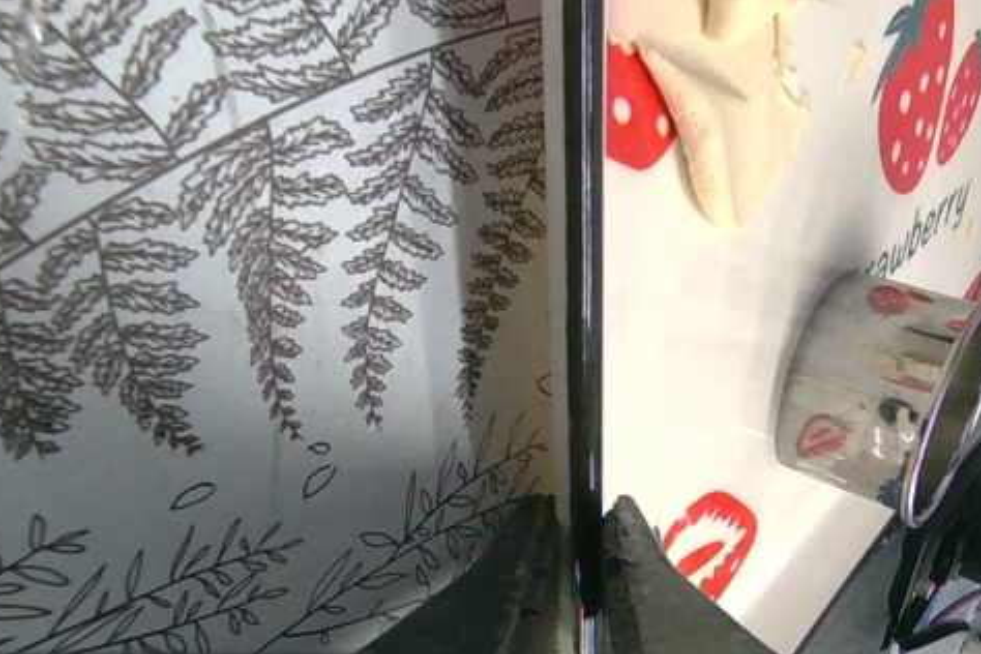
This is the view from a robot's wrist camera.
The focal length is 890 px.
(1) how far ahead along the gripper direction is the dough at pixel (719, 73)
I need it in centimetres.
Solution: 5.0 centimeters from the fingertips.
